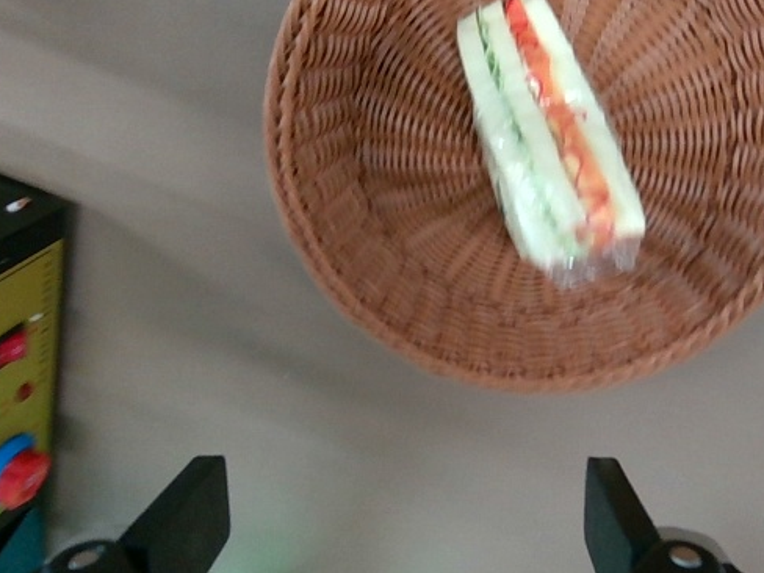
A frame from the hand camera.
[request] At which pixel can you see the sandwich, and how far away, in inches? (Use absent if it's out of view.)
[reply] 547,132, 10.7 inches
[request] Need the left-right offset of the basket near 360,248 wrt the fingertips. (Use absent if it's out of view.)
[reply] Left: 1.8 inches.
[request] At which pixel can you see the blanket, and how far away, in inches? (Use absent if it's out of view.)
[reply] absent
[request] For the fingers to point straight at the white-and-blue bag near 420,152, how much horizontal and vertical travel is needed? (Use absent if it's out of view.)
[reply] absent
